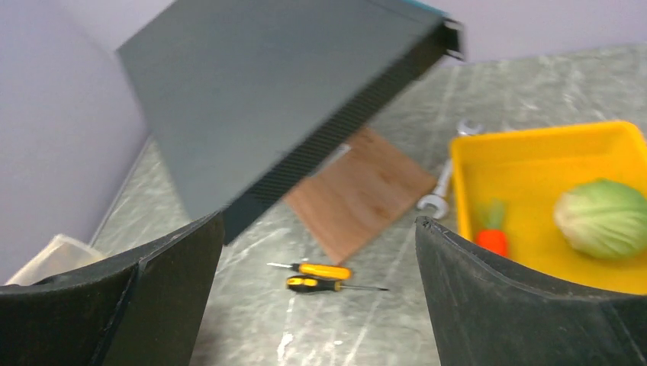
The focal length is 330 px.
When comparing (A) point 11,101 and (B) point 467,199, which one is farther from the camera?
(A) point 11,101

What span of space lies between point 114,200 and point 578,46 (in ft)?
3.558

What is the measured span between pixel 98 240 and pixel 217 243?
765mm

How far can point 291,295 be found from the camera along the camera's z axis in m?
0.531

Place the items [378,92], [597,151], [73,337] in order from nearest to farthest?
[73,337]
[378,92]
[597,151]

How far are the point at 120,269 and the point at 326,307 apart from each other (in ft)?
1.496

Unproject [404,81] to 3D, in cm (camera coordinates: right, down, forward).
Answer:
(7.0, -9.2, 30.6)

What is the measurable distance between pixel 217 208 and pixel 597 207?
43.1 cm

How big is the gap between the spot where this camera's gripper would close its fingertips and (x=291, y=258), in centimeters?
43.9

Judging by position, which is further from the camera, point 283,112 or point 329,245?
point 329,245

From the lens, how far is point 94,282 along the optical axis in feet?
0.242

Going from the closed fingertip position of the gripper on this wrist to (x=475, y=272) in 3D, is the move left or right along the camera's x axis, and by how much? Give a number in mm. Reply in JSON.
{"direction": "right", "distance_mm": 44}

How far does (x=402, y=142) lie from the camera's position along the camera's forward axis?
2.094ft

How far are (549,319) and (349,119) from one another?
0.253 meters

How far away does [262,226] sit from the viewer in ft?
2.054

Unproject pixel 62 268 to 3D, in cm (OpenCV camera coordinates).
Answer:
(-32.2, 10.4, 39.4)

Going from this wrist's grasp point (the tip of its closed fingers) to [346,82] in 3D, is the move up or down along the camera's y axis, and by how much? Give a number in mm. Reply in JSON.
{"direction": "up", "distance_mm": 106}

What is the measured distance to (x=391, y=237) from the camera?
53.7 cm

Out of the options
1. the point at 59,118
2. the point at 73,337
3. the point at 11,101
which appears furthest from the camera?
the point at 59,118

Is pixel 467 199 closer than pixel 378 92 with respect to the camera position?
No

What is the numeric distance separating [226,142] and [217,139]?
0.013 m

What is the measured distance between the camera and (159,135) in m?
0.371

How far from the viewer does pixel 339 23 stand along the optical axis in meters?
0.337

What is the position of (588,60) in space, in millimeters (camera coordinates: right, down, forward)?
(491, -229, 620)

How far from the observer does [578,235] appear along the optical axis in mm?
404

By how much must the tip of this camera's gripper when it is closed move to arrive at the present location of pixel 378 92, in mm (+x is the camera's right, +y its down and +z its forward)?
(50, -98, 147)

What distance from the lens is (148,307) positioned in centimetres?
9.0
